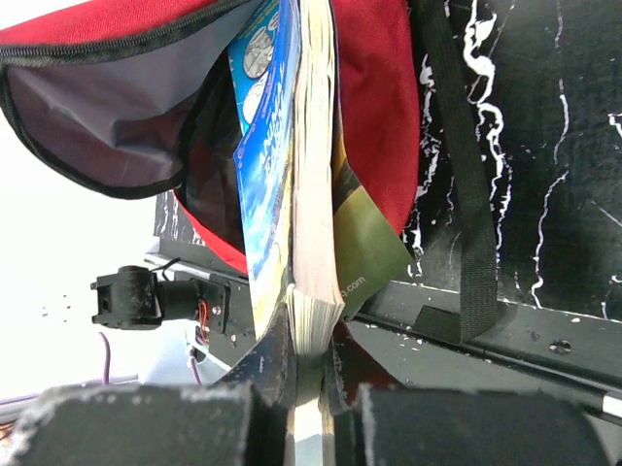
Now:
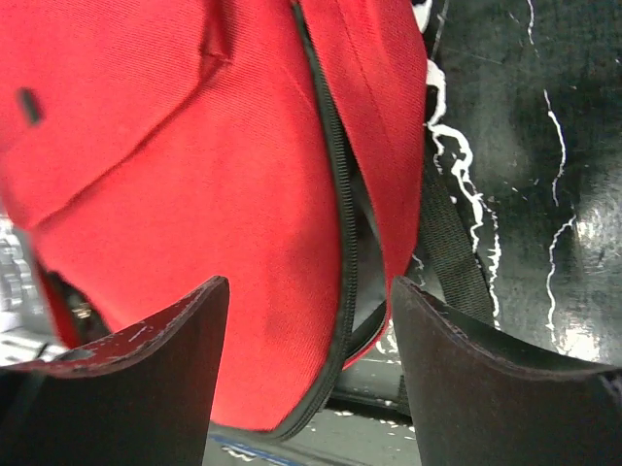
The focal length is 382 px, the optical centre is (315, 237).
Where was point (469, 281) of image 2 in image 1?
[483, 219]
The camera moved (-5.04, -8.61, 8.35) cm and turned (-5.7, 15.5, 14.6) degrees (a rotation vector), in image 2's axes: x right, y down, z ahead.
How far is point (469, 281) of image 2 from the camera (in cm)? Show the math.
Same point in image 1: (483, 219)
Lens distortion: small
Without the rotation = (483, 219) rotated by (5.7, -15.5, -14.6) degrees = (359, 157)
Parallax in y = 157 − 281 = -124 px
Pixels from centre = 157 − 237 = -80 px
Depth = (focal length × move down − pixels from centre × move ahead) / parallax = (382 × (-8.61) − (-80) × 8.35) / (-124) = (-3289.02 − (-668)) / (-124) = -2621.02 / (-124) = 21.1 cm
